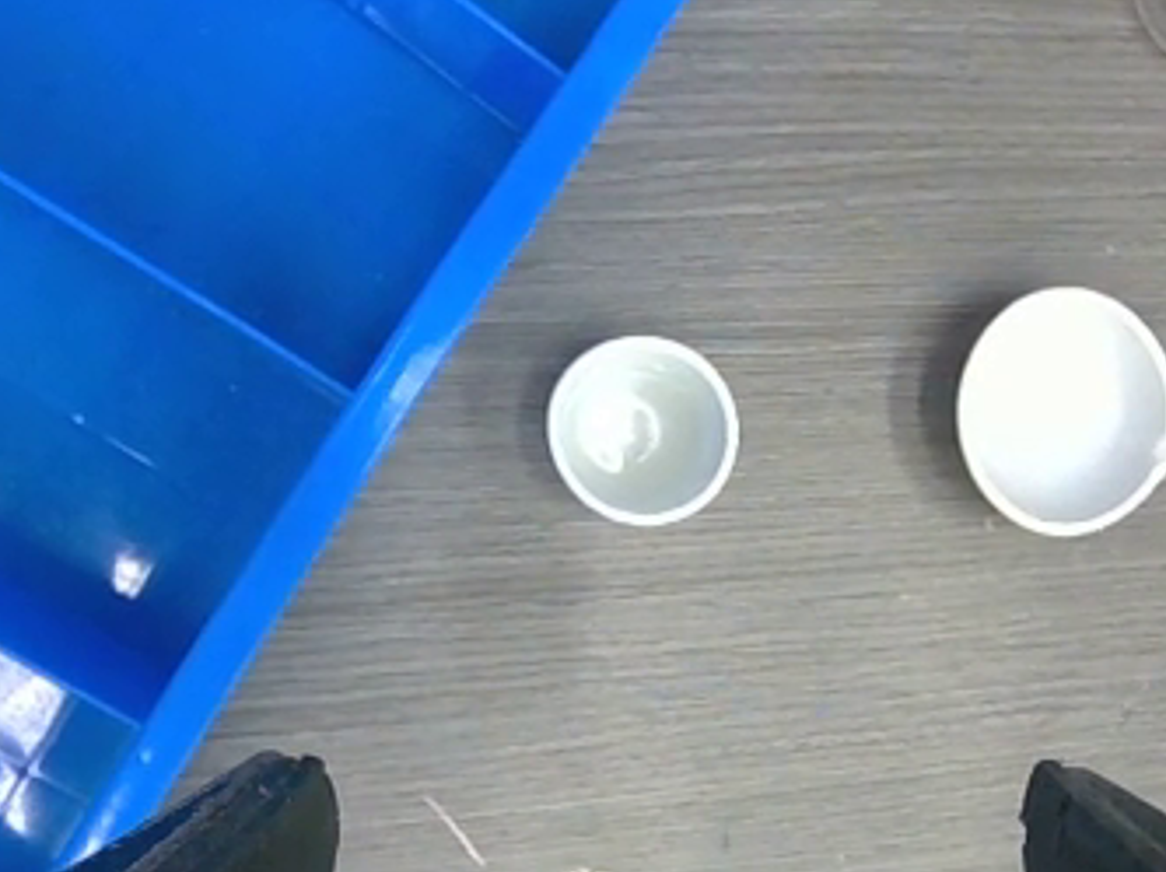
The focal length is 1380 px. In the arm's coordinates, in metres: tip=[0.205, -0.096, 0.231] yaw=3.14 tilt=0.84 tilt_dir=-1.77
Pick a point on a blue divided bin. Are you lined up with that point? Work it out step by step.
Blue divided bin: at (78, 134)
Going straight down, the gripper lands at: (504, 636)
Gap right in the image ≈ -0.101 m
Gap up in the image ≈ 0.122 m
Image right, in the arm's axes = (cos(yaw), sin(yaw)) = (cos(3.14), sin(3.14)) = (-1.000, 0.002)
Image up, in the arm's axes = (-sin(yaw), cos(yaw)) = (-0.002, -1.000)
Move = gap right · image right + gap up · image up = -0.101 · (-1.000, 0.002) + 0.122 · (-0.002, -1.000) = (0.101, -0.122) m
Goal = tip + move = (0.205, -0.096) + (0.101, -0.122) = (0.306, -0.218) m
Length of the move = √(0.101² + (-0.122)²) = 0.158 m
Lined up (within 0.02 m)? 0.158 ≥ 0.02, so no
